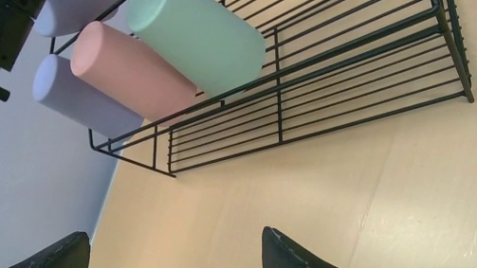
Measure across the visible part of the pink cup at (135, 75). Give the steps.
Real span ≈ 13.8 cm
Edges: (77, 40), (187, 106)
Span in the image = √((187 - 77)² + (106 - 40)²) = 128 px
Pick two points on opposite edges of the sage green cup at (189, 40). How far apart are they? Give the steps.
Real span ≈ 6.9 cm
Edges: (172, 64), (217, 2)
Span in the image = √((217 - 172)² + (64 - 2)²) = 77 px
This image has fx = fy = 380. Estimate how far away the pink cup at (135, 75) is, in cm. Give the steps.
Distance = focal length · real span / span in the image = 380 · 13.8 / 128 = 41.0 cm
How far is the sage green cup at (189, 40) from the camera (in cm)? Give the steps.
Distance = focal length · real span / span in the image = 380 · 6.9 / 77 = 34.1 cm
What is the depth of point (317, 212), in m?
0.46
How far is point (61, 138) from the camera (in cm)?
72.5
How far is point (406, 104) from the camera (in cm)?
41.4
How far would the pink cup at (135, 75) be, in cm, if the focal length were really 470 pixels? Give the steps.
Distance = focal length · real span / span in the image = 470 · 13.8 / 128 = 50.7 cm
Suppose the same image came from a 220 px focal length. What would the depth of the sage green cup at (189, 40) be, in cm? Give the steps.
Distance = focal length · real span / span in the image = 220 · 6.9 / 77 = 19.7 cm
